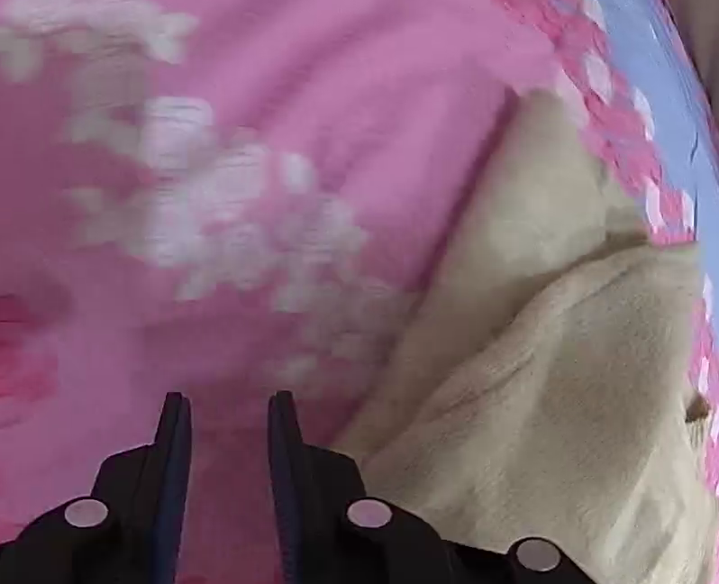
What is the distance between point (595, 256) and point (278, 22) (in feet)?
0.608

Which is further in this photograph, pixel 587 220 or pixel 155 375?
pixel 587 220

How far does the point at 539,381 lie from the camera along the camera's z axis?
0.208 m

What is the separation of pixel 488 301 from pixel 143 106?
0.474ft

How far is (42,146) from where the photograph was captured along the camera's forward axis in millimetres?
132

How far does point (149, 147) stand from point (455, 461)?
13.7 centimetres

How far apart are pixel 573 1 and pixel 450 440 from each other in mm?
321

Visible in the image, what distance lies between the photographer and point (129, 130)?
0.485 ft

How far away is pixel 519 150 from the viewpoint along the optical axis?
24.4 centimetres

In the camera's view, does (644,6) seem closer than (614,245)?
No

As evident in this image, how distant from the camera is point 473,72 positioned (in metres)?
0.244

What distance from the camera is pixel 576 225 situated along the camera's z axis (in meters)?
0.259

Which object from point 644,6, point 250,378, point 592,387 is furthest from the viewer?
point 644,6

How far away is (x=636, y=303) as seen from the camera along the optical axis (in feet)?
0.870

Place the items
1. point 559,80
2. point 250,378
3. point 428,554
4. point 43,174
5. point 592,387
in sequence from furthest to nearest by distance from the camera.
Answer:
point 559,80 > point 592,387 > point 250,378 > point 43,174 > point 428,554

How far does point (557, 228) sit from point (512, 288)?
0.047 m

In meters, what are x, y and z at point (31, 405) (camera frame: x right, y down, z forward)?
(-0.087, 0.032, 0.130)

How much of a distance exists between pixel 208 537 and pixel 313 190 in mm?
120

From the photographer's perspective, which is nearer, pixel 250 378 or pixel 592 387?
pixel 250 378

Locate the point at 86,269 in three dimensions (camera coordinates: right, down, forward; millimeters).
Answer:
(-75, -6, 141)

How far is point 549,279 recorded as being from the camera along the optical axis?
23.3 centimetres

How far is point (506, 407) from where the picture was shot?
0.627 feet

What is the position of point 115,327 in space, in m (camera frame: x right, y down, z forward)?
(-0.068, 0.010, 0.146)
